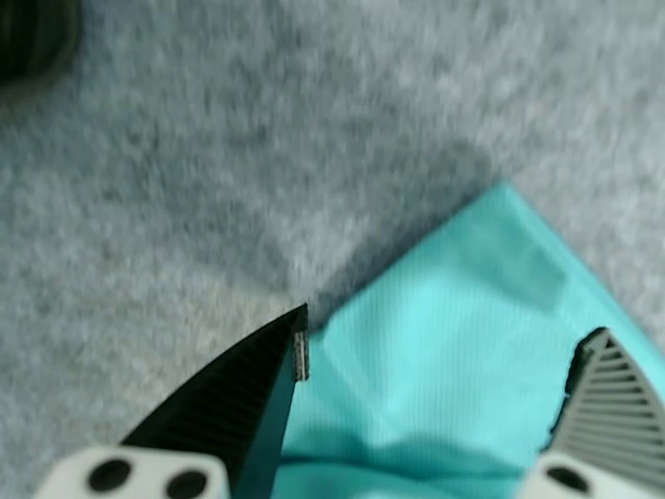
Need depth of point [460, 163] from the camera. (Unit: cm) ~11.7 cm
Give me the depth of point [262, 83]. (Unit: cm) ~11.1 cm
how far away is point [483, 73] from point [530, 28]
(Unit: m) ~0.013 m
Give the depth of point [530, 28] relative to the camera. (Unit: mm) ~106 mm
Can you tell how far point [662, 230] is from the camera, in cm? ~12.2 cm
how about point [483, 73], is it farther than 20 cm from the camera no
